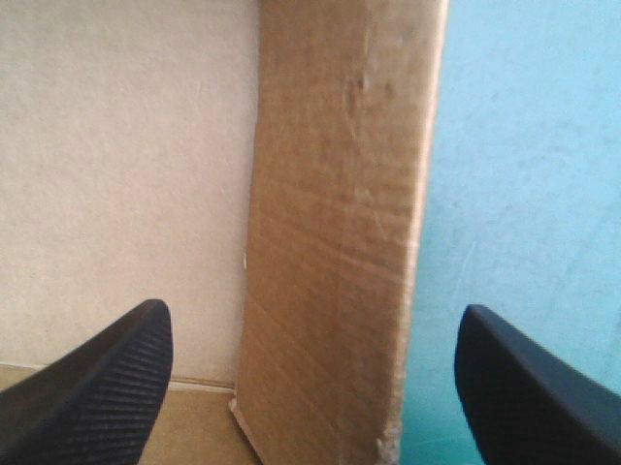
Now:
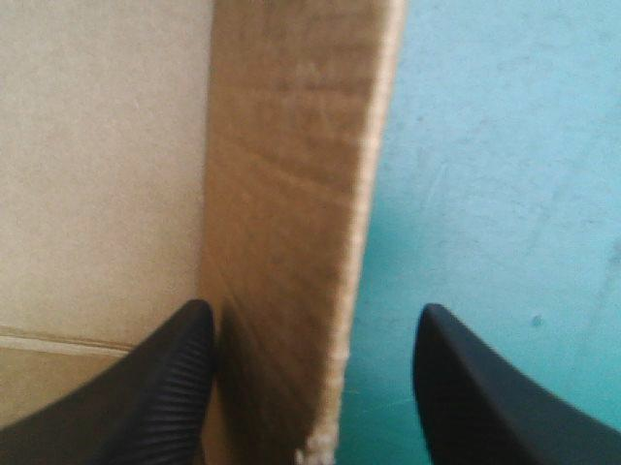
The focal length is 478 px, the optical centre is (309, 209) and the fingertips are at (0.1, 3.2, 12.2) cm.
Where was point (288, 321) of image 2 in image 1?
[359, 356]
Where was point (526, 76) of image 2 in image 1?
[543, 171]
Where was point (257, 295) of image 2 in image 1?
[326, 340]
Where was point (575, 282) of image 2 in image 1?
[588, 343]
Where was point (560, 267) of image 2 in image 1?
[574, 329]
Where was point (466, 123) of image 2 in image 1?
[493, 208]
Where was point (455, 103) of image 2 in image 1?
[484, 192]
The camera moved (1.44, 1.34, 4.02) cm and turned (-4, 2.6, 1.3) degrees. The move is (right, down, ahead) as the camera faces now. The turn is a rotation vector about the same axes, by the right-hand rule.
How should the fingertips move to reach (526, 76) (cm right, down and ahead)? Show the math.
In image 1: (543, 171)
Lens distortion: small
Corrected for the turn = (543, 171) rotated by (4, -2.6, -1.3) degrees = (517, 133)
Parallax in y = 133 - 76 = 57 px
Pixels from centre = 133 - 209 = -76 px
Depth = (focal length * move down - pixels from centre * move ahead) / parallax = (478 * 1.34 - (-76) * 4.02) / 57 = (640.52 - (-305.52)) / 57 = 946.04 / 57 = 16.6 cm
Right of the camera = (x - centre x) * depth / focal length = (526 - 309) * 16.6 / 478 = 7.5 cm
Down from the camera = (y - centre y) * depth / focal length = (76 - 209) * 16.6 / 478 = -4.6 cm
Offset = (right, down, depth) - fingertips = (7.5, -4.6, 16.6) - (0.1, 3.2, 12.2) = (7.4, -7.8, 4.4) cm
Is that point where the fingertips would close? no
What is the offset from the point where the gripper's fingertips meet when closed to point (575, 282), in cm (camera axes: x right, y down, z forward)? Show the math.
In image 1: (588, 343)
Lens distortion: small
Corrected for the turn = (588, 343) rotated by (4, -2.6, -1.3) degrees = (558, 299)
Parallax in x = 558 - 575 = -17 px
Pixels from centre = 558 - 309 = 249 px
Depth = (focal length * move right - pixels from centre * move ahead) / parallax = (478 * 1.44 - 249 * 4.02) / (-17) = (688.32 - 1000.98) / (-17) = -312.66 / (-17) = 18.4 cm
Right of the camera = (x - centre x) * depth / focal length = (575 - 309) * 18.4 / 478 = 10.2 cm
Down from the camera = (y - centre y) * depth / focal length = (282 - 209) * 18.4 / 478 = 2.8 cm
Offset = (right, down, depth) - fingertips = (10.2, 2.8, 18.4) - (0.1, 3.2, 12.2) = (10.1, -0.4, 6.2) cm
Is that point where the fingertips would close? no
